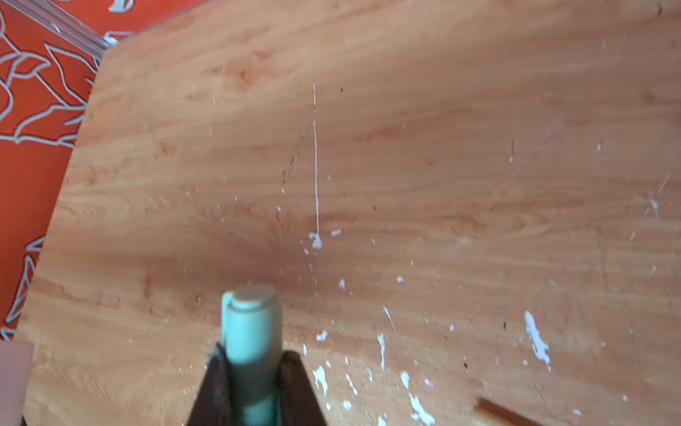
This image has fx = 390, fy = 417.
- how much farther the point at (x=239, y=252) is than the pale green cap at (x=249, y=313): 34 cm.
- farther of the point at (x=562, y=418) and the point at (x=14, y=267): The point at (x=14, y=267).
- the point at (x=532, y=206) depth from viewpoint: 32 cm.
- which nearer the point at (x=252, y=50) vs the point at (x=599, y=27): The point at (x=599, y=27).
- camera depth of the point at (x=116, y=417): 45 cm.
